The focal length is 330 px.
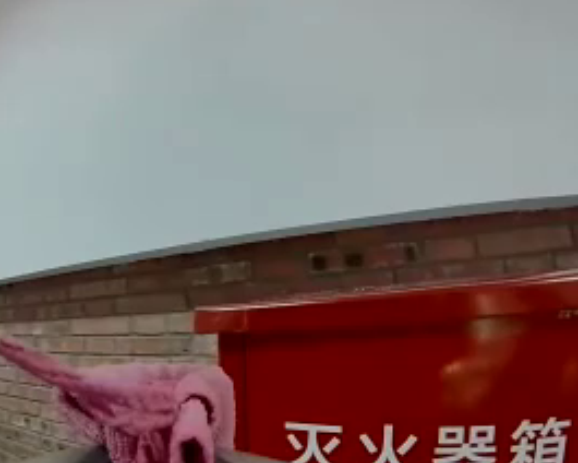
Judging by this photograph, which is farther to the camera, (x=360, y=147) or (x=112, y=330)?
(x=112, y=330)

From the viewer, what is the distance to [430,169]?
656mm

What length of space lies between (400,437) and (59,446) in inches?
43.01

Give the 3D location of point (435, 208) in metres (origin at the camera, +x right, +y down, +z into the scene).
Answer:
(0.269, -0.045, 0.642)

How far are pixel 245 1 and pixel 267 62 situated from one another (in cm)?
22.6

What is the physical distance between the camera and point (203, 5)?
33.13 inches

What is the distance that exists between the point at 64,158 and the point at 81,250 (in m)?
0.313

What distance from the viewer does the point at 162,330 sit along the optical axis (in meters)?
0.795

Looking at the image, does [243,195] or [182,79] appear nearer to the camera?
[243,195]

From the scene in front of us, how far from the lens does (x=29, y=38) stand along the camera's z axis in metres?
1.021

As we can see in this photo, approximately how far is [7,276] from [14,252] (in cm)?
8.4

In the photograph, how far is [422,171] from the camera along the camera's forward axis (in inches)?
25.88

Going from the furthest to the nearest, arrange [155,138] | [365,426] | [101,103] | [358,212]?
[101,103] > [155,138] > [358,212] > [365,426]

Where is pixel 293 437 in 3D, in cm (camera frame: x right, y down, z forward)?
(1.3, 16.3, 24.4)

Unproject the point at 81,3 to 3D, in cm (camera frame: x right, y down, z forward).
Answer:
(-68.4, -91.0, 98.0)

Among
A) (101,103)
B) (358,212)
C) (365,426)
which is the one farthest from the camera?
(101,103)

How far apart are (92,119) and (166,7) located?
407mm

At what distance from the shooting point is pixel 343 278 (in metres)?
0.769

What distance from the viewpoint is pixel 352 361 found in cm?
25.0

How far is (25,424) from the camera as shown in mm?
776

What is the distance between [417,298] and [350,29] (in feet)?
2.324

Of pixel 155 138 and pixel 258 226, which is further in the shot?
pixel 155 138

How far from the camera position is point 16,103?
3.071 ft
